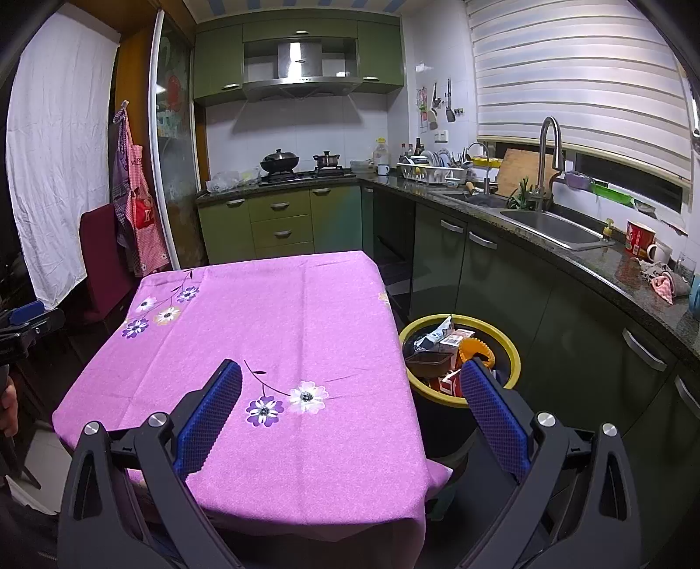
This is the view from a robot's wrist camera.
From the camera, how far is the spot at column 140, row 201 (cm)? 107.4 centimetres
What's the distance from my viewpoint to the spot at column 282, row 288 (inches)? 22.1 inches
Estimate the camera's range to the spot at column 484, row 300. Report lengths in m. 0.846 metres
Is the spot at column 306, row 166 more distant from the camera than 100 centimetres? yes
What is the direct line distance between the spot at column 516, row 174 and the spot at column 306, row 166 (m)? 1.792 metres
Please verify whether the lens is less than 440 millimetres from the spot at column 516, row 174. no
